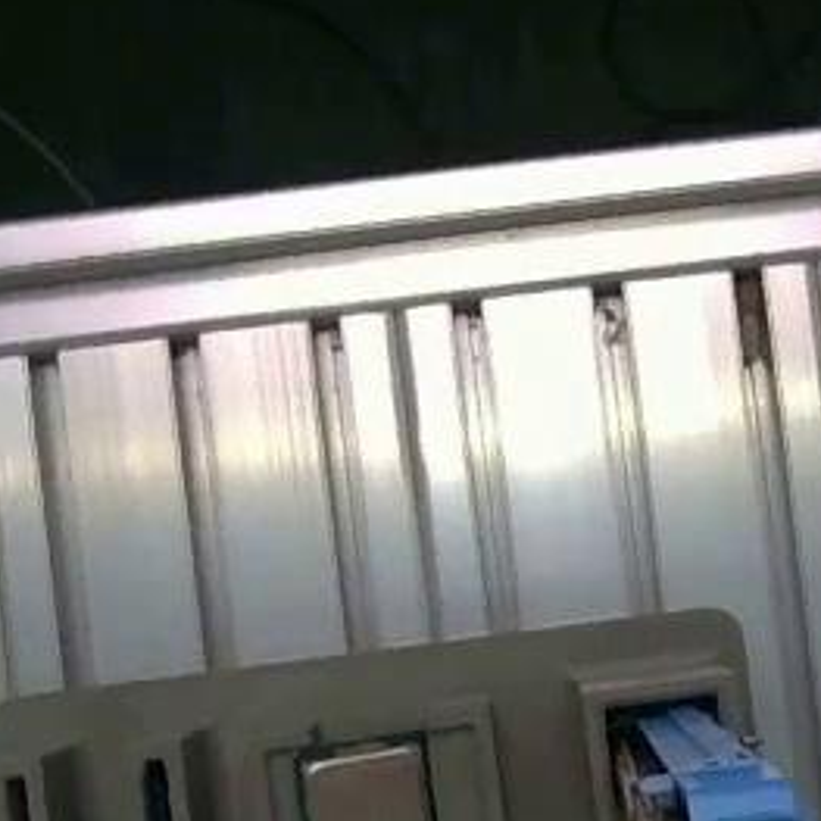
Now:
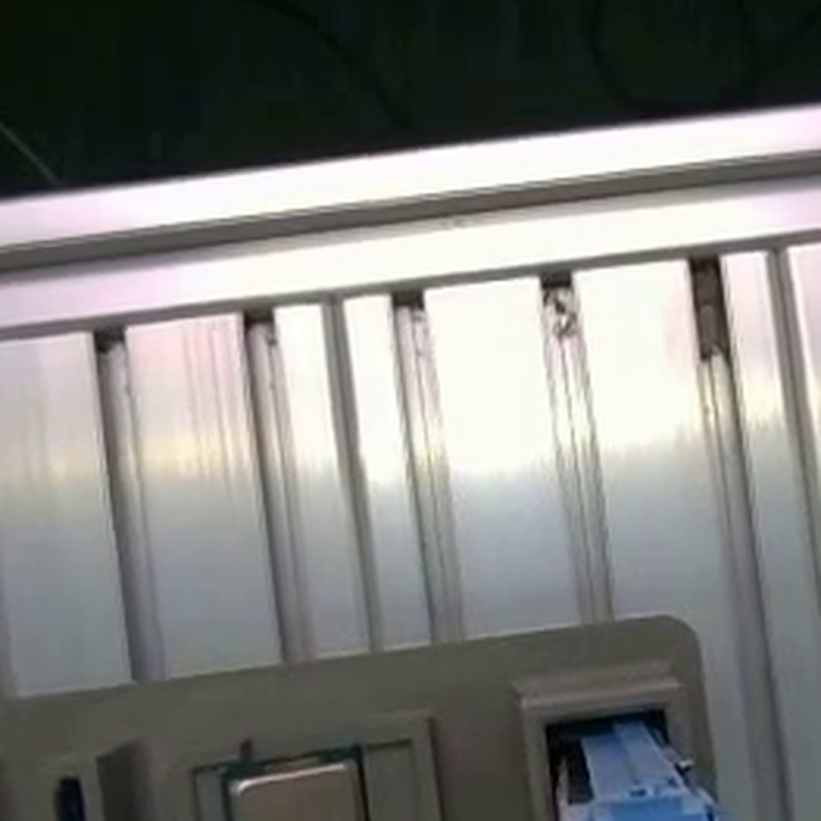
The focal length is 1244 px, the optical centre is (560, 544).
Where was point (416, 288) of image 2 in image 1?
[475, 298]
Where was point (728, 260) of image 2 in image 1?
[770, 272]
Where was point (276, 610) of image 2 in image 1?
[342, 602]
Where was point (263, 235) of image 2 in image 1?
[328, 248]
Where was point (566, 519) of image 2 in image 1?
[617, 517]
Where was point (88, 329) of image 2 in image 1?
[164, 336]
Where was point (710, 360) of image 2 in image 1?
[751, 366]
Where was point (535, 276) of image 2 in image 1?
[587, 286]
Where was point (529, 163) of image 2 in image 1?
[581, 180]
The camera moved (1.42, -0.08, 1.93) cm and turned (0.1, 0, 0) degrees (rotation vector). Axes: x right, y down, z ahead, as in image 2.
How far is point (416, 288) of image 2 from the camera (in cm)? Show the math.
Match in image 1: (475, 298)
Lens distortion: small
With the camera's turn undone = (475, 298) rotated by (-0.1, 0, 0) degrees = (475, 300)
Shift in x = 475 - 416 = 59 px
Pixels from centre = 475 - 560 = -85 px
Depth = (focal length * move right - pixels from centre * move ahead) / shift = (1244 * 1.42 - (-85) * 1.93) / 59 = (1766.48 - (-164.05)) / 59 = 1930.53 / 59 = 32.7 cm
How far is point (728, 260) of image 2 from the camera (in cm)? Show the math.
Match in image 1: (770, 272)
Lens distortion: small
With the camera's turn undone = (770, 272) rotated by (-0.1, 0, 0) degrees = (770, 274)
Shift in x = 770 - 728 = 42 px
Pixels from centre = 770 - 560 = 210 px
Depth = (focal length * move right - pixels from centre * move ahead) / shift = (1244 * 1.42 - 210 * 1.93) / 42 = (1766.48 - 405.3) / 42 = 1361.18 / 42 = 32.4 cm
